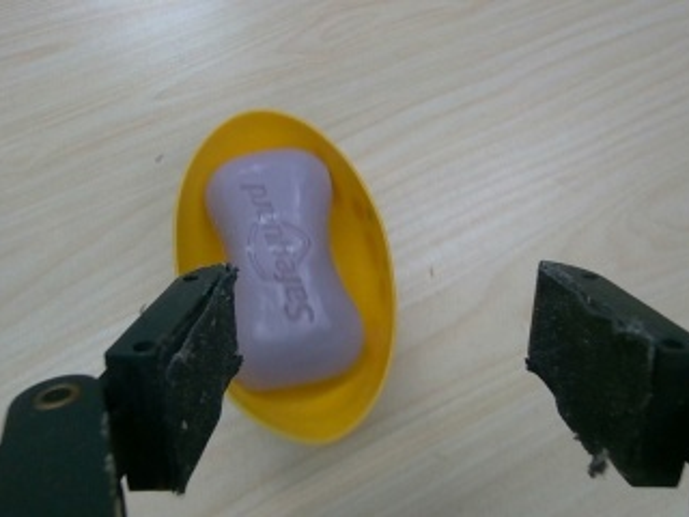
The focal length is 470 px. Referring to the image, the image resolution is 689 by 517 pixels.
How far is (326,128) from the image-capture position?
24.7 cm

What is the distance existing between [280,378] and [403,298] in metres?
0.078

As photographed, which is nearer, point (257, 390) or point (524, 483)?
point (257, 390)

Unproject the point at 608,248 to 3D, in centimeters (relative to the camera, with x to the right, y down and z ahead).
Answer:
(13.3, -0.5, 23.3)

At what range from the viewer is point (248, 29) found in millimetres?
264

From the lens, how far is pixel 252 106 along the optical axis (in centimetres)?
24.9

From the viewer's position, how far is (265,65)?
25.7 cm

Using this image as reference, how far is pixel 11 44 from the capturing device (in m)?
0.258

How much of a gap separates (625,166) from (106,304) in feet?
0.893

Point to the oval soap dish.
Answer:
(367, 324)

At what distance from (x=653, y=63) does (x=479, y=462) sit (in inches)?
9.71

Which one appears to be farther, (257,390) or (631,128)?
(631,128)

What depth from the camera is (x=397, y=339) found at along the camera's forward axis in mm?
216

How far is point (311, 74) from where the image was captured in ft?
0.841

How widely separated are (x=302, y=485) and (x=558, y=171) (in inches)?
7.84

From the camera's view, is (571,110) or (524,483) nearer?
(524,483)

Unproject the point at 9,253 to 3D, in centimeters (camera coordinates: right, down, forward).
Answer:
(-15.9, -0.3, 22.2)

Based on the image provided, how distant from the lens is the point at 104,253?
0.735ft
